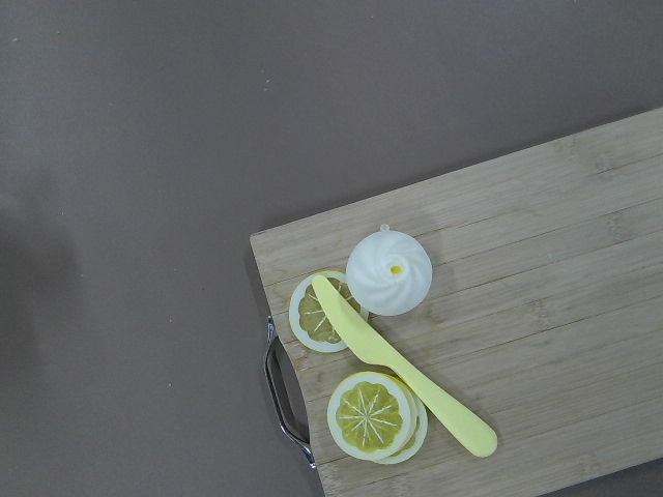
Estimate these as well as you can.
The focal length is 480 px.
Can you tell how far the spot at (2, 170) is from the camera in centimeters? roughly 39.2 cm
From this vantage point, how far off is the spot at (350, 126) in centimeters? roughly 38.1 cm
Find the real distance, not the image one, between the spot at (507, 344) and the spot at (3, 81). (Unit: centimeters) roughly 45.4 cm
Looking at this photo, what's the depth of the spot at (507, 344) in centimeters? roughly 35.0 cm
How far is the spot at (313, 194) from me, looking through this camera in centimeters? roughly 37.8 cm
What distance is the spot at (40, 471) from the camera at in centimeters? roughly 37.1 cm
